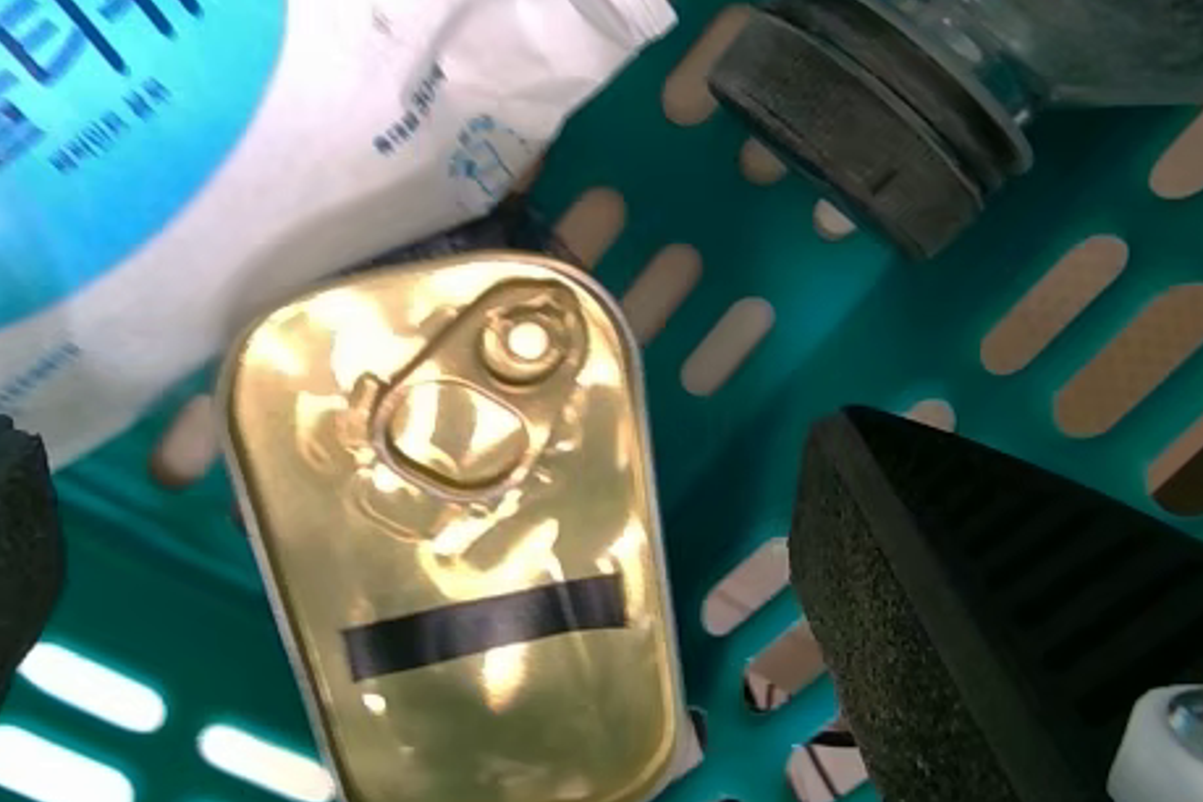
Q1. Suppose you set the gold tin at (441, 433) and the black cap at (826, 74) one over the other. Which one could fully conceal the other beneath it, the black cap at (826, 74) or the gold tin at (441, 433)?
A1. the gold tin

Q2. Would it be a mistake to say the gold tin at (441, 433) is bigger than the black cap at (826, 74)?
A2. no

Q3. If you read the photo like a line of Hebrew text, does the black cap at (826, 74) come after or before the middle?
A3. before

